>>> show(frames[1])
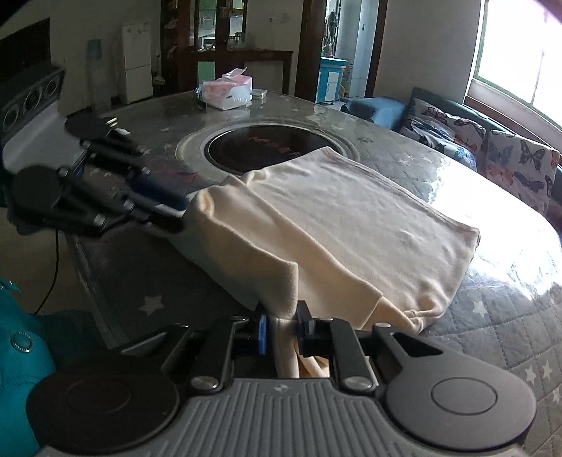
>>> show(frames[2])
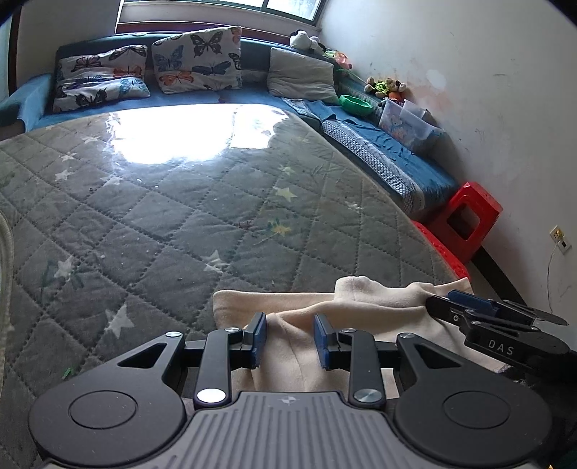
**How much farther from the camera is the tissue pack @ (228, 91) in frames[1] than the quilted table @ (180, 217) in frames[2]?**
33.2cm

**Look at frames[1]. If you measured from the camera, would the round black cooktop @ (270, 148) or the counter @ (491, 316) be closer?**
The counter

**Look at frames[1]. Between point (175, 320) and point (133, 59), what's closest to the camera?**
Point (175, 320)

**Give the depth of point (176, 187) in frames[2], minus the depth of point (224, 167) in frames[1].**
-11.4cm

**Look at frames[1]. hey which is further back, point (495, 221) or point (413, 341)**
Point (495, 221)

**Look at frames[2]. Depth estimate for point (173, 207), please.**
23.6cm

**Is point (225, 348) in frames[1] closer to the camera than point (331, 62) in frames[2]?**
Yes

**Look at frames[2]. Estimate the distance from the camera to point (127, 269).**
17.9cm

